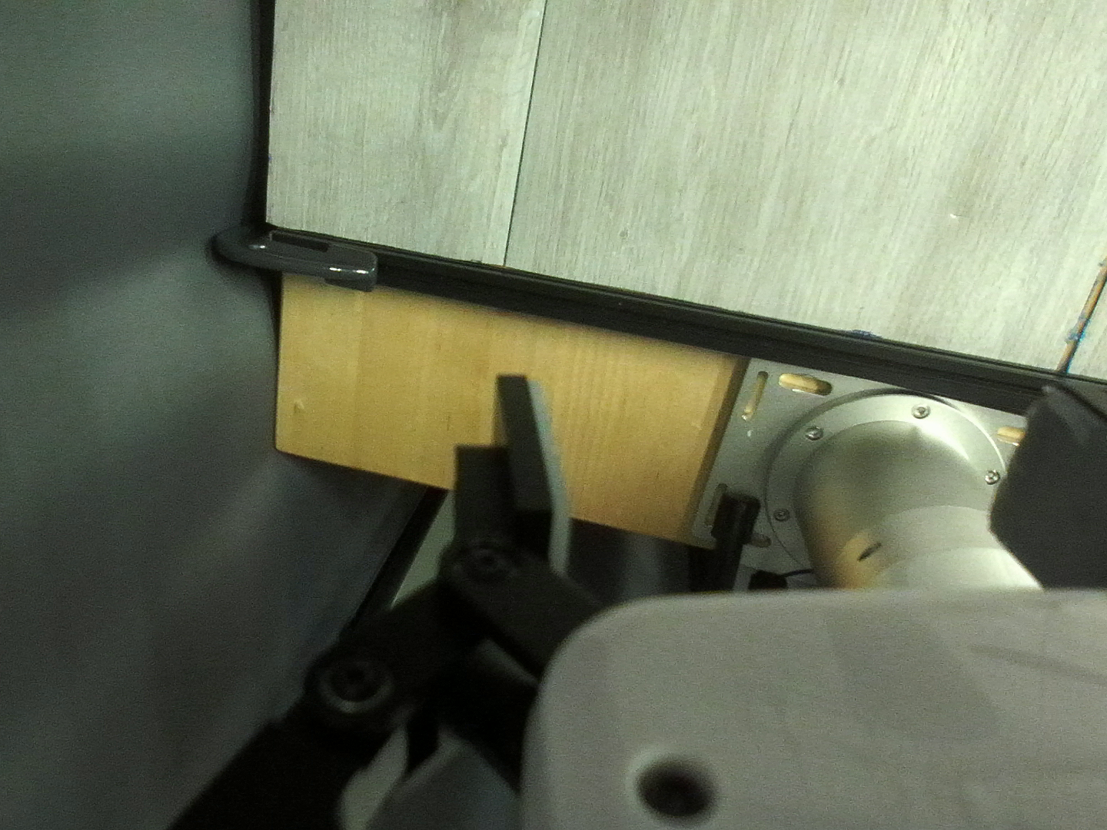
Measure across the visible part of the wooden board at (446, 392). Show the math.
Actual span ≈ 28.9 cm
Edges: (280, 356), (713, 450)
Apparent span = √((713 − 280)² + (450 − 356)²) = 443 px
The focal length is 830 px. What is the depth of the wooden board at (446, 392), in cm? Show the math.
Depth = focal length × actual span / apparent span = 830 × 28.9 / 443 = 54.1 cm
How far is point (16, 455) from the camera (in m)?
0.379
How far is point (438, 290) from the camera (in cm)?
50.8
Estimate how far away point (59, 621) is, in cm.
42.0
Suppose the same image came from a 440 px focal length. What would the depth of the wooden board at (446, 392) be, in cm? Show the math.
Depth = focal length × actual span / apparent span = 440 × 28.9 / 443 = 28.7 cm
